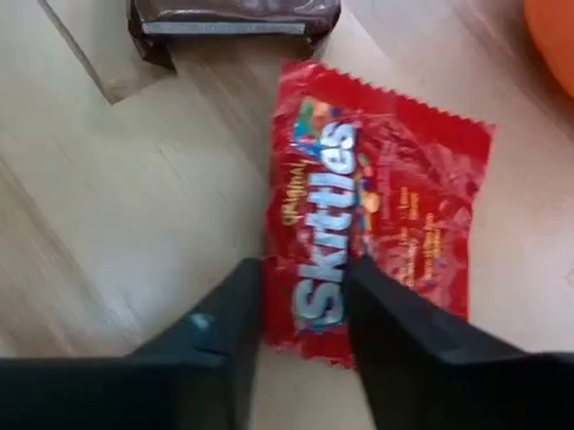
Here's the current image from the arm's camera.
**Question:** What's the depth to the spot at <465, 111>? Answer in a sentence.
**Answer:** The depth of the spot at <465, 111> is 13.1 cm.

**Question:** What's the depth to the red packet near <377, 221>? Answer in a sentence.
**Answer:** The depth of the red packet near <377, 221> is 10.0 cm.

**Question:** What's the depth to the spot at <60, 253>? Answer in a sentence.
**Answer:** The depth of the spot at <60, 253> is 9.6 cm.

**Question:** What's the depth to the brown bar near <233, 19>? Answer in a sentence.
**Answer:** The depth of the brown bar near <233, 19> is 10.7 cm.

